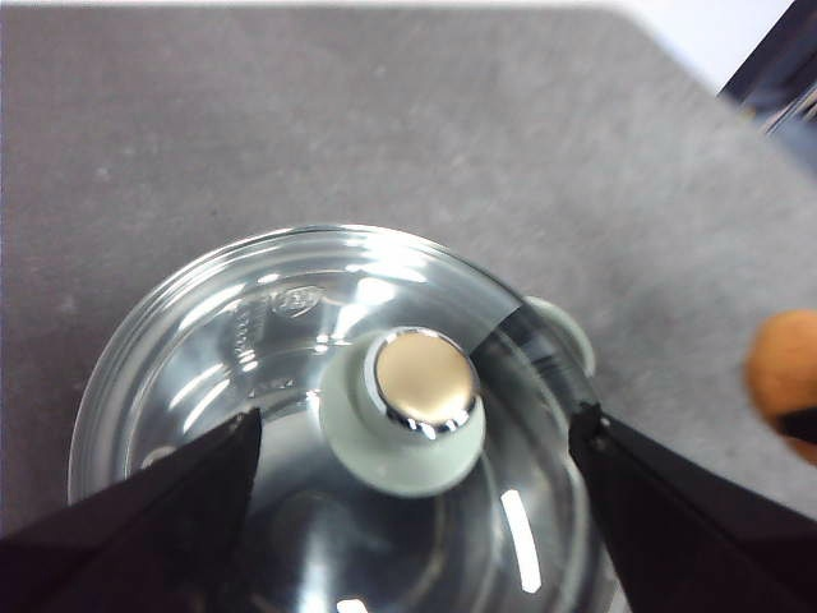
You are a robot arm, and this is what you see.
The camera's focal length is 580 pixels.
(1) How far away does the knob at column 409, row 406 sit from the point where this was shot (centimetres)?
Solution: 21.0 cm
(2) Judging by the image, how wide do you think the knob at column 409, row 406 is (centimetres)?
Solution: 6.3 cm
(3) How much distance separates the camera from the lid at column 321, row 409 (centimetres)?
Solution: 23.2 cm
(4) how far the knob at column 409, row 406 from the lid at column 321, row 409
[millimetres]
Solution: 42 mm
